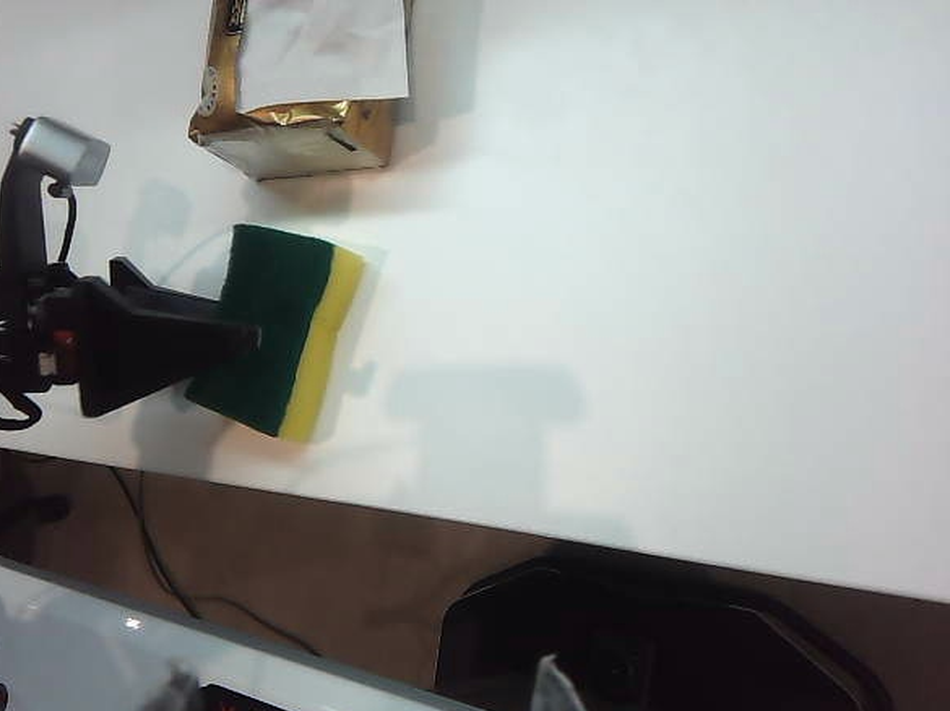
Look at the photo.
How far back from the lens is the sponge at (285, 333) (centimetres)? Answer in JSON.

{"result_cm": 37.4}

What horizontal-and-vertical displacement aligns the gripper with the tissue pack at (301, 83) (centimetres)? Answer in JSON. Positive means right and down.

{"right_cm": -6.3, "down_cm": -2.1}

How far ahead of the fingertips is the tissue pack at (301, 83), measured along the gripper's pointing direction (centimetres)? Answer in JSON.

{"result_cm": 31.2}

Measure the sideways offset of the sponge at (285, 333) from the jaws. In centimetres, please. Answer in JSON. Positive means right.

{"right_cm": -7.5}

